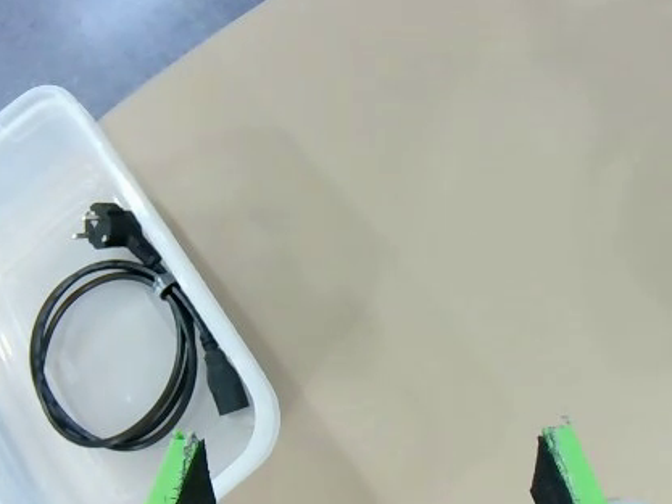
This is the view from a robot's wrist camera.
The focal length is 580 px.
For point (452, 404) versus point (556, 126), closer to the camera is point (452, 404).
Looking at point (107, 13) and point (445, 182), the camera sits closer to point (445, 182).
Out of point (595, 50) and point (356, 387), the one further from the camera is point (595, 50).
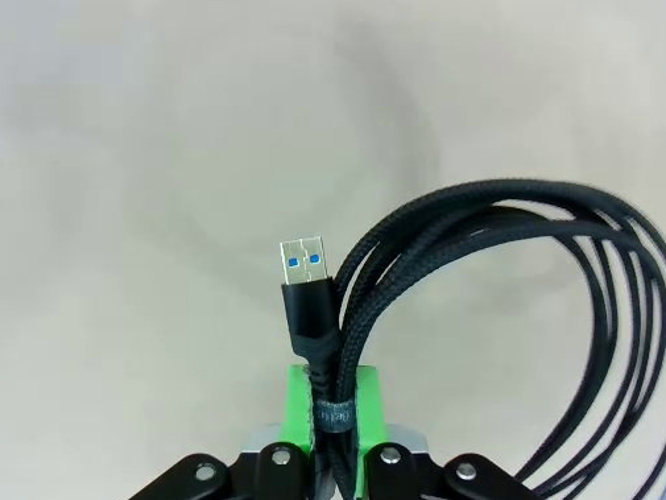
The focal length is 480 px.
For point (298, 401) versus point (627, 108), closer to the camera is point (298, 401).
